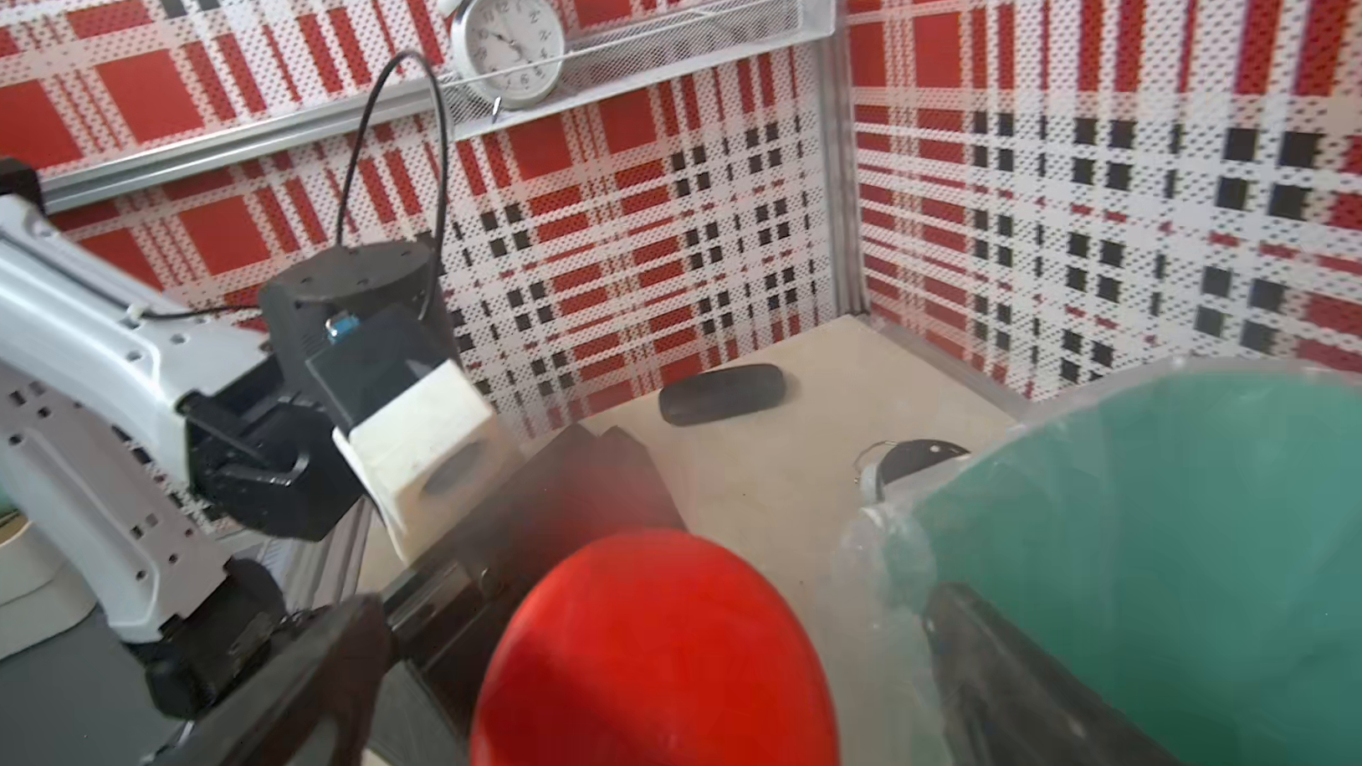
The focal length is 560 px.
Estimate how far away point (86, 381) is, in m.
0.277
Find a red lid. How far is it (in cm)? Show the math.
Location: (650, 685)
Opposite edges: (485, 679), (826, 679)
Size in the image = 826 - 485 = 341 px
Real size ≈ 5.7 cm
Depth = focal length · real size / size in the image = 560 · 5.7 / 341 = 9.4 cm
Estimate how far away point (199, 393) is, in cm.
26.2
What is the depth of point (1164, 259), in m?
0.471
